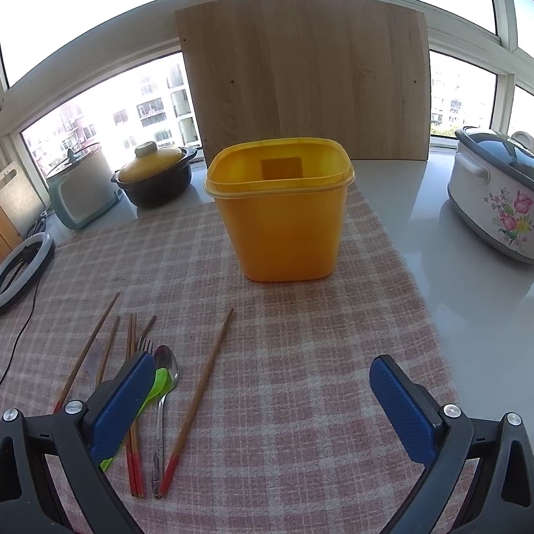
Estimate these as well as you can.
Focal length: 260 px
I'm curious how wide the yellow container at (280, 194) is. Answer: around 12.0 centimeters
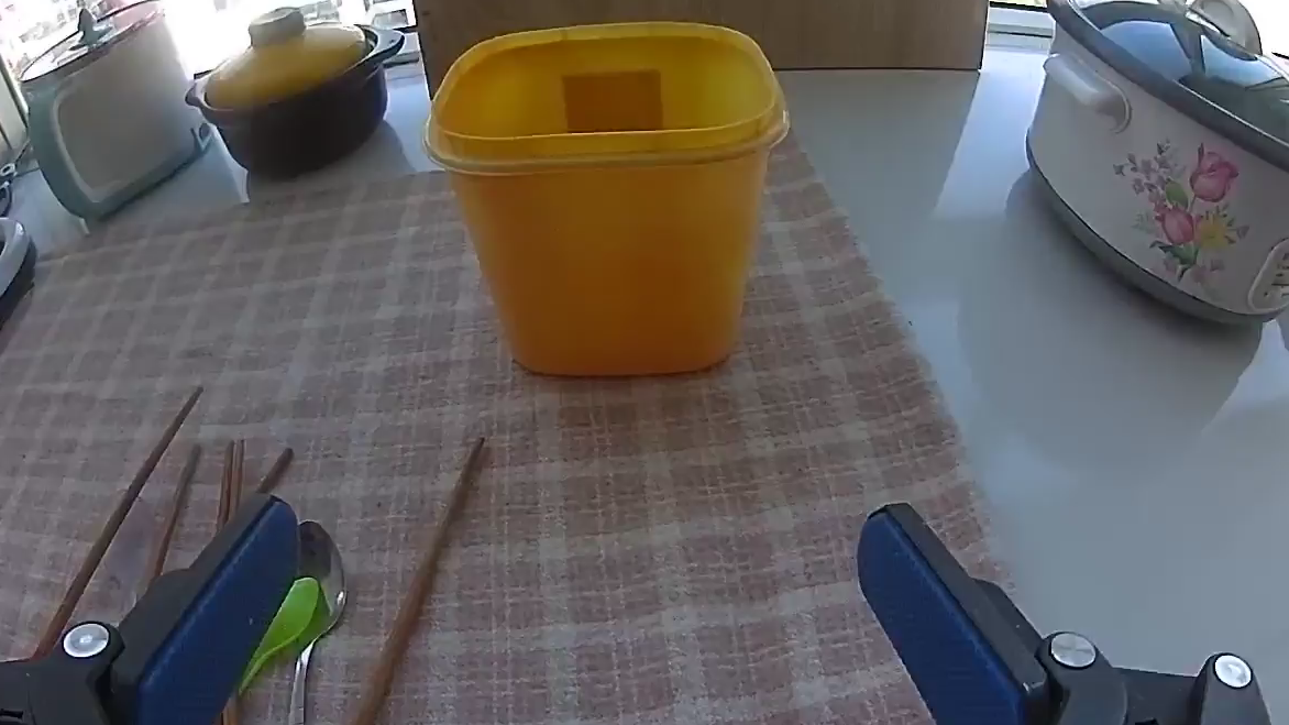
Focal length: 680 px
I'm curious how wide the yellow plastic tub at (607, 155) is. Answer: around 11.9 centimeters
